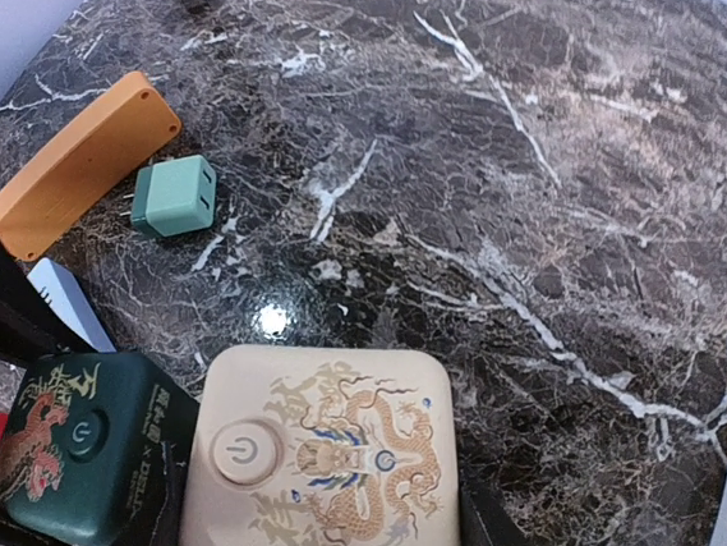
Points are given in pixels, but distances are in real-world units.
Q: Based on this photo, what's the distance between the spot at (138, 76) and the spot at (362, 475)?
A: 27.6 centimeters
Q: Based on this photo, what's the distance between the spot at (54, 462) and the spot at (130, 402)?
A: 2.9 centimeters
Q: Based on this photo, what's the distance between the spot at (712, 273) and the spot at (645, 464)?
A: 10.7 centimeters
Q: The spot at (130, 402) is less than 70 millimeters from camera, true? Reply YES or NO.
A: NO
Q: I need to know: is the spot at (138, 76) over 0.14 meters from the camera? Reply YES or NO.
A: YES
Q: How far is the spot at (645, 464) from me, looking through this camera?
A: 16.3 centimeters
